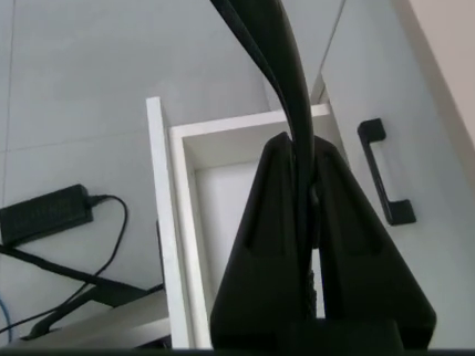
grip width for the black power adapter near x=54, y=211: 9.8 centimetres
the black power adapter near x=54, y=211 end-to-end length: 22.3 centimetres
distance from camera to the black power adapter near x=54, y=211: 90.5 centimetres
